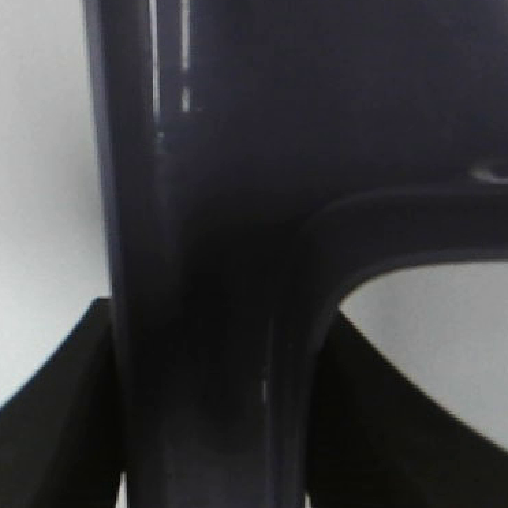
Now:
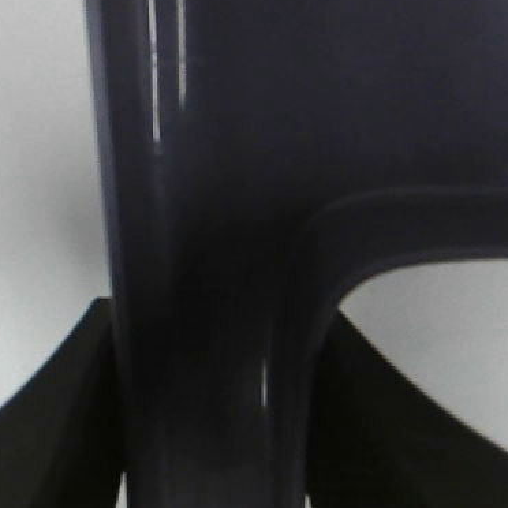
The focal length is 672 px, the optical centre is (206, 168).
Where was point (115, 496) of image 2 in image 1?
on the gripper
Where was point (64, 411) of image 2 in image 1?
on the gripper
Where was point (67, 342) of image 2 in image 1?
on the gripper
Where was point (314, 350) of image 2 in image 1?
on the gripper
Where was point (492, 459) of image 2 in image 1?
on the gripper
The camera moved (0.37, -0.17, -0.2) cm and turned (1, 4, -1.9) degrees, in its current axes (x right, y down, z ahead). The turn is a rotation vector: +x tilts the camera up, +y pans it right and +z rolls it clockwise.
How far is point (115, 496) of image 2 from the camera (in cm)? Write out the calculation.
Match in image 1: it moves with the camera, so can't triangulate
Depth ≈ 10.8 cm
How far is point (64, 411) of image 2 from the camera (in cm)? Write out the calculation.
Match in image 1: it moves with the camera, so can't triangulate
Depth ≈ 8.1 cm
